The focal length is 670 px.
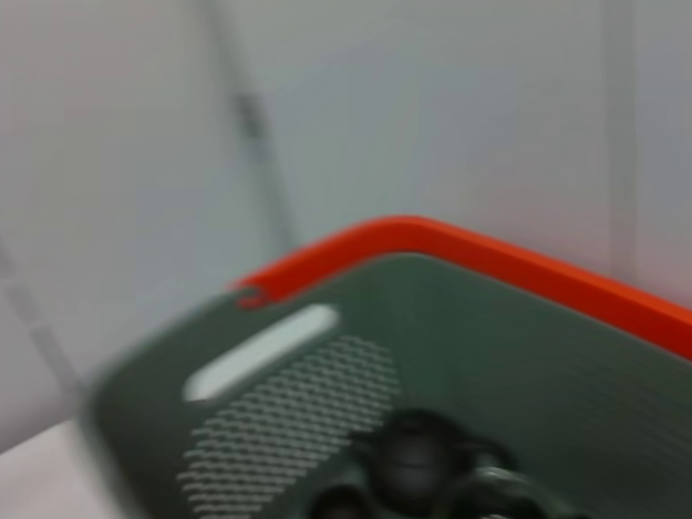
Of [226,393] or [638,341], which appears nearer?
[638,341]

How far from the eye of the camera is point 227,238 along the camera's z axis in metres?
0.70

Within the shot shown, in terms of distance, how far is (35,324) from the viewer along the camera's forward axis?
61.8cm

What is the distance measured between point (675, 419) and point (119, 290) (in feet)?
1.62

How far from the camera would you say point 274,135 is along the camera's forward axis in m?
0.66

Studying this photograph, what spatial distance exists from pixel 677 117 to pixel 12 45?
0.47m

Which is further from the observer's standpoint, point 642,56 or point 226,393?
point 226,393

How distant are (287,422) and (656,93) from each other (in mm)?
300

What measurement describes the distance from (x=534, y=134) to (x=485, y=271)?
8.7cm

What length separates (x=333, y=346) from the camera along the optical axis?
1.522ft

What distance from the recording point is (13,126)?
1.797 ft

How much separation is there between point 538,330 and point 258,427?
19.1cm

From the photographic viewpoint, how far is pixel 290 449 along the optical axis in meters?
0.47

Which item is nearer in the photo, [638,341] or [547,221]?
[638,341]

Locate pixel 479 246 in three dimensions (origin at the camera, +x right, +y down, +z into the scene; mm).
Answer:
(82, -8, 409)

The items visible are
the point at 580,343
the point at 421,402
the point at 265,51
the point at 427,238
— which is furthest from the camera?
the point at 265,51

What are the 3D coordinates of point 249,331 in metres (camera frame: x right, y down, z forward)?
(-0.060, 0.045, 0.416)

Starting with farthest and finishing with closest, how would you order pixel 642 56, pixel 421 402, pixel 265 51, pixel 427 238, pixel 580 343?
pixel 265 51 > pixel 421 402 > pixel 427 238 > pixel 580 343 > pixel 642 56

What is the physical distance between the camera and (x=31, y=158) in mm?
564

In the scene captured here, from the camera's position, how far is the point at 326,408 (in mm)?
476

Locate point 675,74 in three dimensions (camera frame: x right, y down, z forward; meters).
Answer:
(0.154, -0.086, 0.314)

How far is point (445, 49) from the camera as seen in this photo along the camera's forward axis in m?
0.42

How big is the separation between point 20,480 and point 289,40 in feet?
1.43
